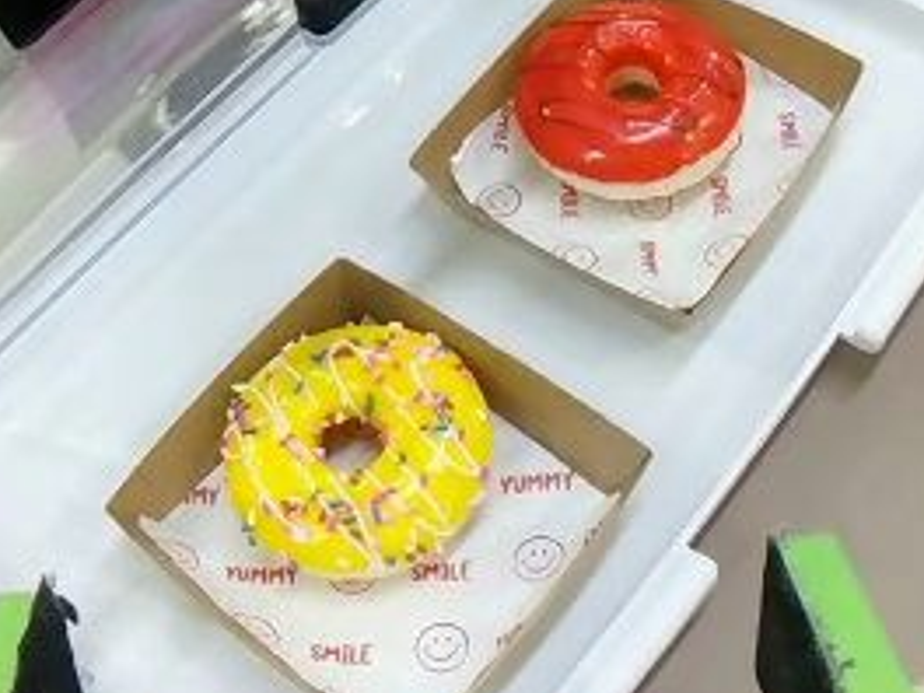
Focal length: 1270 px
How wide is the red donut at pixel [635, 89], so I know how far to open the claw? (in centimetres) Roughly 9.2 cm
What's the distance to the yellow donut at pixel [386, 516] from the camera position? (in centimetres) Roughly 41.2 cm
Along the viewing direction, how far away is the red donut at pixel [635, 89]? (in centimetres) Roughly 50.2 cm
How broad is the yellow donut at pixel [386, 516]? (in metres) Roughly 0.091 m
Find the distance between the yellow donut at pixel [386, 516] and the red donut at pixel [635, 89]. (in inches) Roughly 7.9 in
